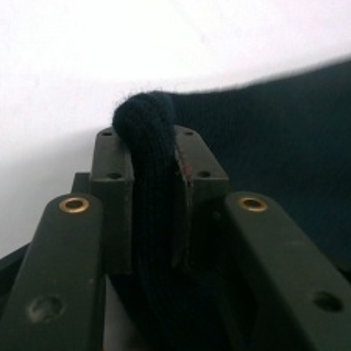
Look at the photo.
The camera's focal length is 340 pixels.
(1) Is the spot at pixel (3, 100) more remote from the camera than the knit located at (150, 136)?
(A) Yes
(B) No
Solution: (A)
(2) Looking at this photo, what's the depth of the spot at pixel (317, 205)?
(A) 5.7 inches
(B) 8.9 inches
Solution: (A)
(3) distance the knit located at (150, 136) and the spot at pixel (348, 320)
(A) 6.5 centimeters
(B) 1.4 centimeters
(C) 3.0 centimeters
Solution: (A)
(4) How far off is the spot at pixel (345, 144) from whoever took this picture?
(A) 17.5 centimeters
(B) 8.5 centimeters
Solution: (A)
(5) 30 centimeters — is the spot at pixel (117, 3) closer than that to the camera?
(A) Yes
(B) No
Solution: (A)
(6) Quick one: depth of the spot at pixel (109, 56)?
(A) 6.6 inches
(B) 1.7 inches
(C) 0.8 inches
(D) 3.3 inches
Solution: (A)
